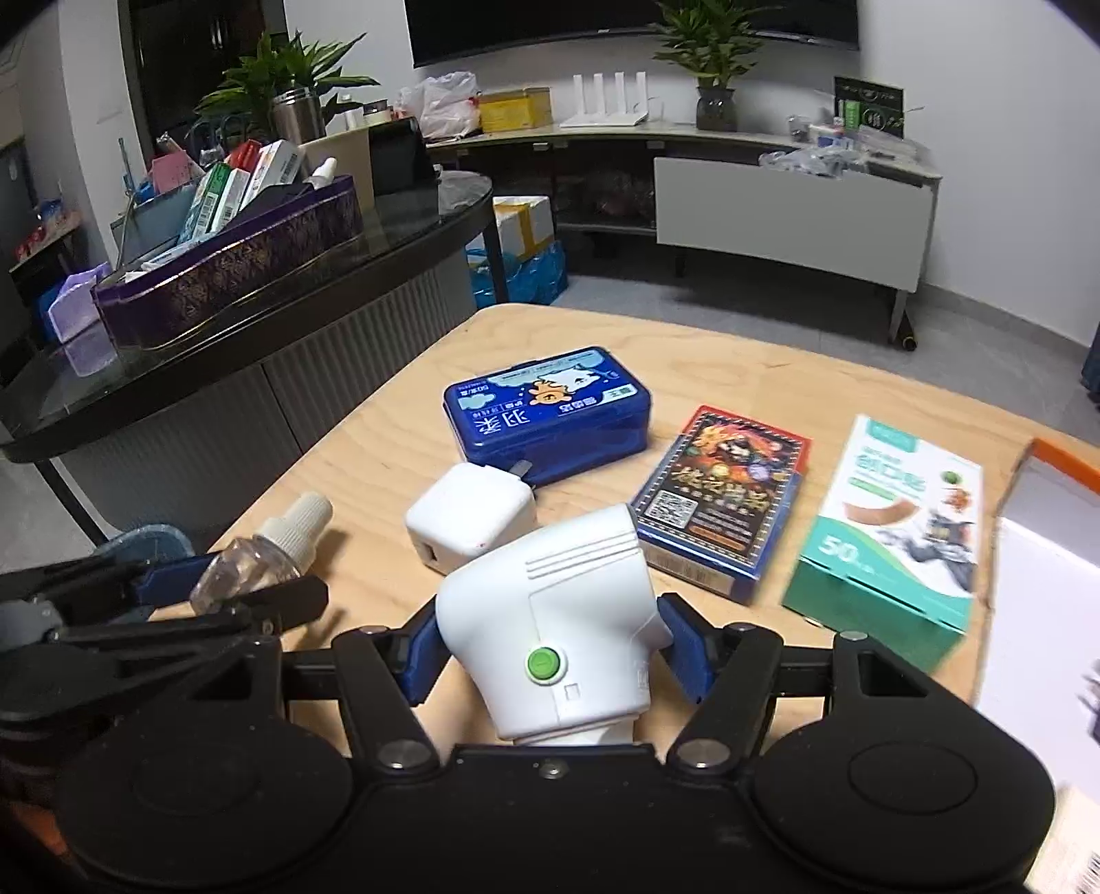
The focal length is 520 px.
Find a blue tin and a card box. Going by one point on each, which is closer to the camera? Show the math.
Blue tin: at (551, 413), depth ~ 22.5 cm
Card box: at (722, 496), depth ~ 19.7 cm
Comparison: 19.7 < 22.5
Answer: card box
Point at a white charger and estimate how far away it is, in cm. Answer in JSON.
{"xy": [471, 523], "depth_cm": 18.6}
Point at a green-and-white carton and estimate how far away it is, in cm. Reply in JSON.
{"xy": [894, 523], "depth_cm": 16.0}
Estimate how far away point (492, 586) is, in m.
0.110
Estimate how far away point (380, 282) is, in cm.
38.3
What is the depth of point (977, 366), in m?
0.962
